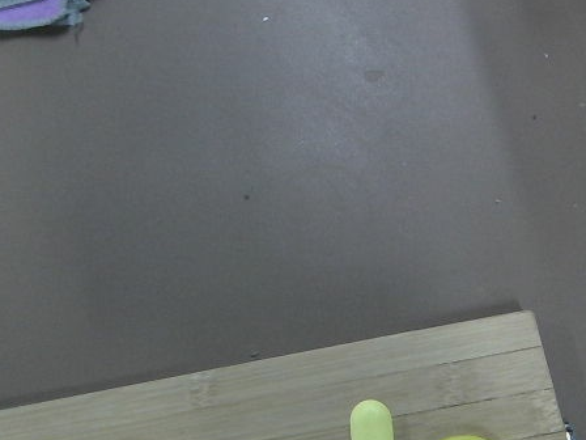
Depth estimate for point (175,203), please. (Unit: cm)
Approximately 37.6 cm.
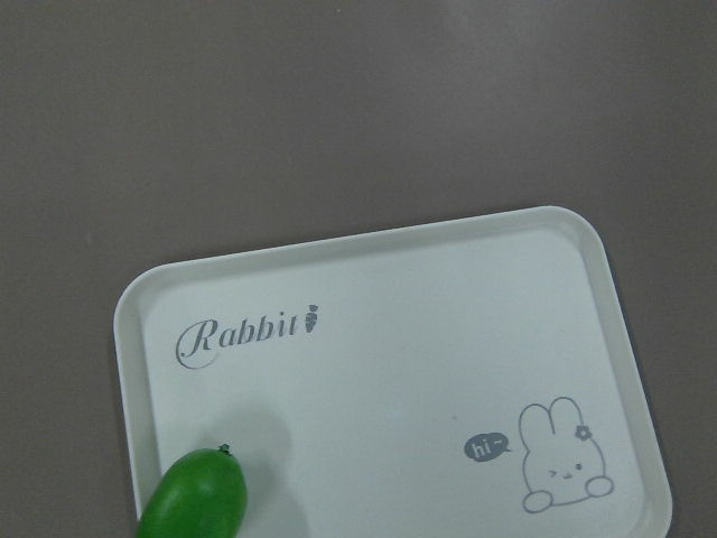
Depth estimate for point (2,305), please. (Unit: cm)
Approximately 30.4 cm.
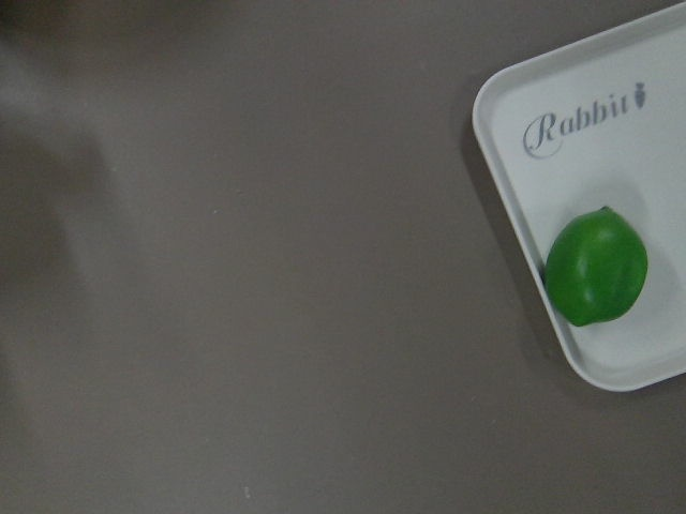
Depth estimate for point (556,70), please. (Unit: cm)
Approximately 32.9 cm.
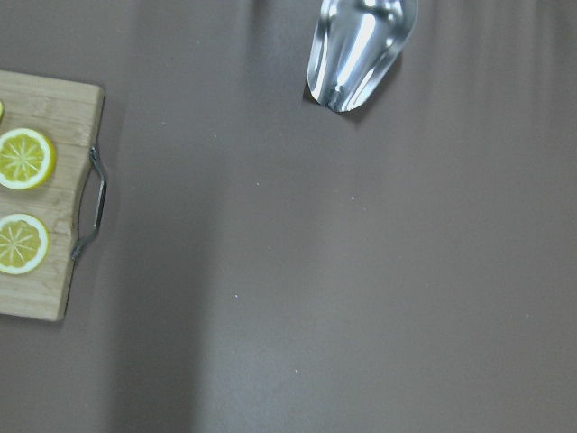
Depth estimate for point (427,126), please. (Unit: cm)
Approximately 45.8 cm.
